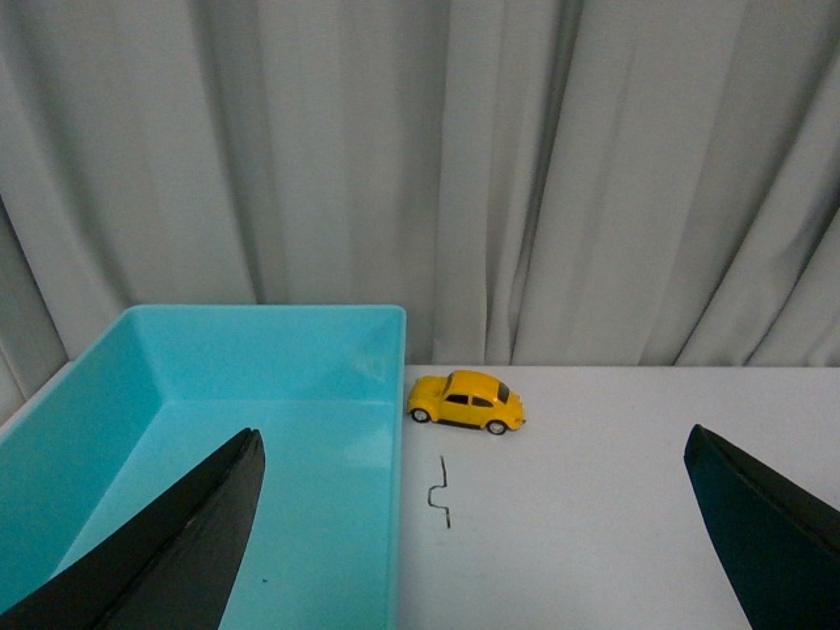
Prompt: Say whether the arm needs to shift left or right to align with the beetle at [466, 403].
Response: right

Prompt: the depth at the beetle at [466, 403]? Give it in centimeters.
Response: 45.7

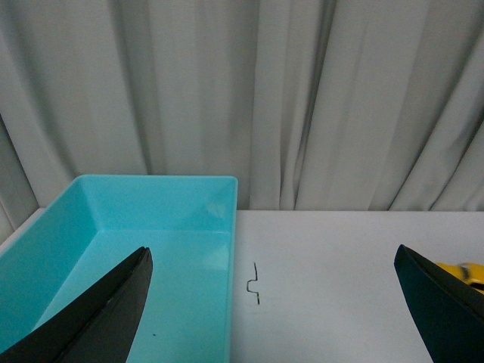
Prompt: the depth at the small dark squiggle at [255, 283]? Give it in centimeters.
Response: 41.6

